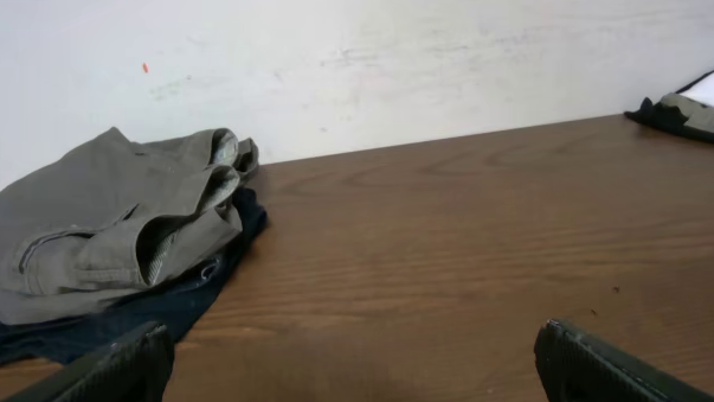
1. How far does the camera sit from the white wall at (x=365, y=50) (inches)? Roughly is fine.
22 in.
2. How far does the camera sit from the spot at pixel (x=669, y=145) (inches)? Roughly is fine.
21 in.
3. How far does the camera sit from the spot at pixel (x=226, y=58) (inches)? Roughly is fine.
21 in.
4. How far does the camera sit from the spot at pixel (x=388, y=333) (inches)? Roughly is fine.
12 in.
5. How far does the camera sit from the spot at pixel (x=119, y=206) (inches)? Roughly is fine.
16 in.
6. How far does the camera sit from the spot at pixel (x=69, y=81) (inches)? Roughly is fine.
21 in.
